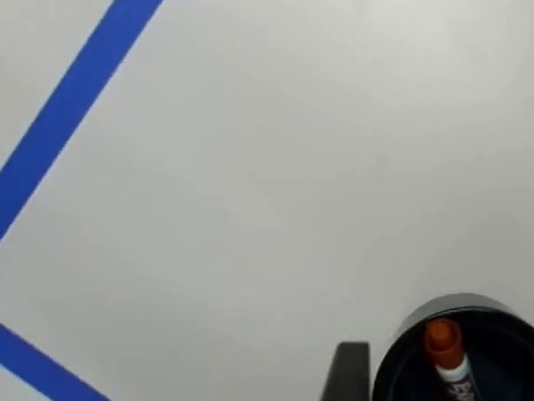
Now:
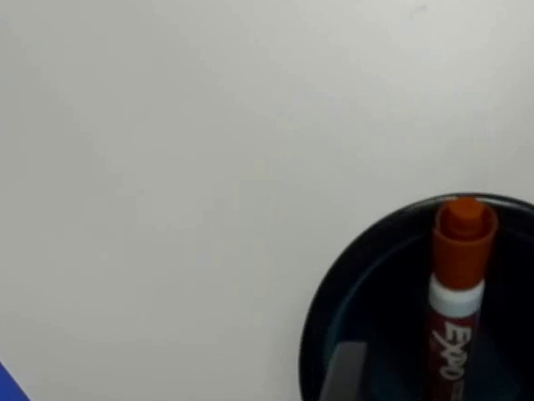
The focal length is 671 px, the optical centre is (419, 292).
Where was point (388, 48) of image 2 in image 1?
[370, 192]
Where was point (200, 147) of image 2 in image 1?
[271, 293]
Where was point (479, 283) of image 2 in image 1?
[462, 362]
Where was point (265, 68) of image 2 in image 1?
[296, 230]
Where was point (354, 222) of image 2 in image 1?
[383, 310]
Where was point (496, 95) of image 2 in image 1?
[451, 200]
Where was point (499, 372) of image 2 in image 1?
[505, 382]
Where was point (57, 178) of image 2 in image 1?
[190, 339]
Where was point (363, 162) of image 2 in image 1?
[377, 271]
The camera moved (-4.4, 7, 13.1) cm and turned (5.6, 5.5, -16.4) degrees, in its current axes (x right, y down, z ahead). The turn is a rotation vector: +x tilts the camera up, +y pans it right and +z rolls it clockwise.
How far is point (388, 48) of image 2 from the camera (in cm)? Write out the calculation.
Match in image 1: (370, 192)
Lens distortion: small
With the camera's turn undone = (370, 192) rotated by (-5.6, -5.5, 16.4) degrees = (327, 238)
Disparity in y = 238 - 48 = 190 px
Pixels from centre = 238 - 292 = -54 px
Depth = (focal length × move down - pixels from centre × move ahead) / disparity = (671 × 7 - (-54) × 13.1) / 190 = (4697 - (-707.4)) / 190 = 5404.4 / 190 = 28.4 cm
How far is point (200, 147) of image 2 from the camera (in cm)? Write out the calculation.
Match in image 1: (271, 293)
Lens distortion: small
With the camera's turn undone = (271, 293) rotated by (-5.6, -5.5, 16.4) degrees = (199, 306)
Disparity in y = 306 - 147 = 159 px
Pixels from centre = 306 - 292 = 14 px
Depth = (focal length × move down - pixels from centre × move ahead) / disparity = (671 × 7 - 14 × 13.1) / 159 = (4697 - 183.4) / 159 = 4513.6 / 159 = 28.4 cm
